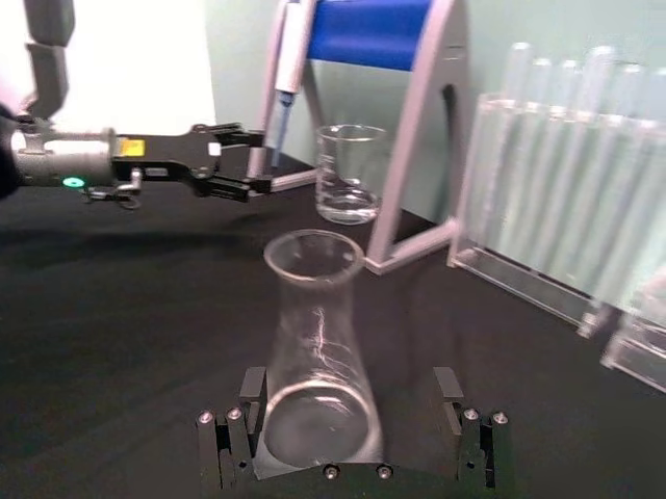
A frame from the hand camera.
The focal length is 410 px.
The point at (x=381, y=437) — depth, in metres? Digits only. 0.274
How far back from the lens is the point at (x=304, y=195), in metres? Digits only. 0.649
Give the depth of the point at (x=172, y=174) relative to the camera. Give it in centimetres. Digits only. 39.8
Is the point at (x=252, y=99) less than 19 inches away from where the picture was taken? No
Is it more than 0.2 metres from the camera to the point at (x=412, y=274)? Yes
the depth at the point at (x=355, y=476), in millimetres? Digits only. 106
